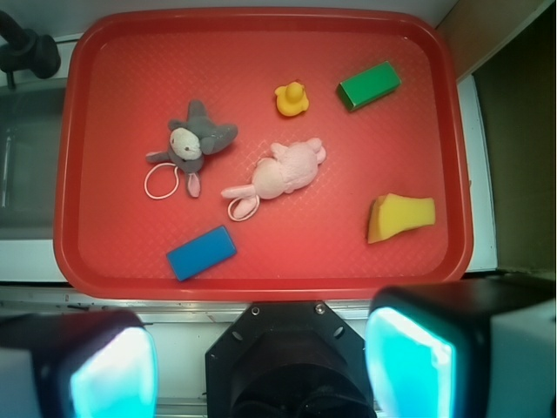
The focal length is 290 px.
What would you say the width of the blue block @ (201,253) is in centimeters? 2.8 cm.
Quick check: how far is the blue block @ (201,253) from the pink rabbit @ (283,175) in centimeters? 10.2 cm.
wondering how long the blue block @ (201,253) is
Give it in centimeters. 5.9 cm.
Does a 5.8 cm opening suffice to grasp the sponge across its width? Yes.
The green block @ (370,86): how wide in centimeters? 3.1 cm.
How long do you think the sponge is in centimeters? 6.4 cm.
